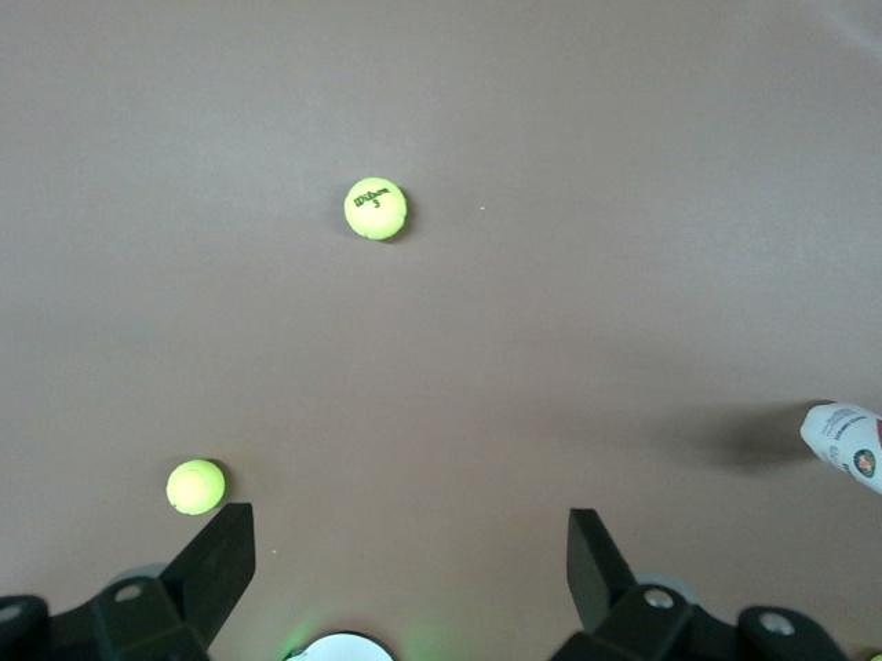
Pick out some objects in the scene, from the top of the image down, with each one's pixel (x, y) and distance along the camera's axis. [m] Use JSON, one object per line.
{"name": "yellow tennis ball", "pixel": [375, 208], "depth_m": 0.585}
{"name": "yellow tennis ball", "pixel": [195, 488], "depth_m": 0.662}

